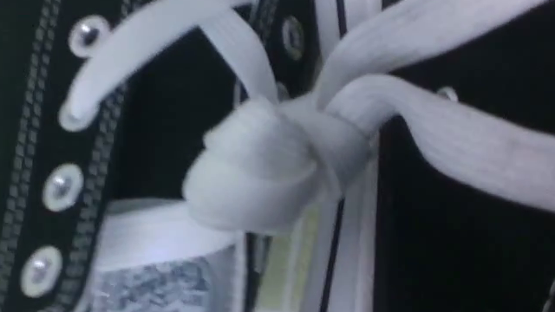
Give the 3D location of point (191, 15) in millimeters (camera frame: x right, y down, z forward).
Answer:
(-19, -30, 168)

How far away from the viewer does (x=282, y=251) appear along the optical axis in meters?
0.244

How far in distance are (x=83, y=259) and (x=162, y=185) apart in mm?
22

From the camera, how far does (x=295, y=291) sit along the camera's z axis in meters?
0.244

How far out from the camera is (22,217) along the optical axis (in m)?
0.156

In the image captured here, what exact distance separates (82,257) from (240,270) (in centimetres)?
3.1

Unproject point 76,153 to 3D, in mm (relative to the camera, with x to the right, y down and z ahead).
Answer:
(-41, 0, 156)

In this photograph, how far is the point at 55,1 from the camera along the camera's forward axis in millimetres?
178

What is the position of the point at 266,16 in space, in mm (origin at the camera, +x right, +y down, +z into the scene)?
(-3, -31, 178)

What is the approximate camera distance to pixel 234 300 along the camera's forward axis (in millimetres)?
151

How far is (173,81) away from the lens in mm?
162

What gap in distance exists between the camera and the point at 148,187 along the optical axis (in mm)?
152

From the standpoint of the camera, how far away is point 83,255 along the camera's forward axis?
14.2 centimetres

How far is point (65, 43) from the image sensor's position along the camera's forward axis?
0.172 metres
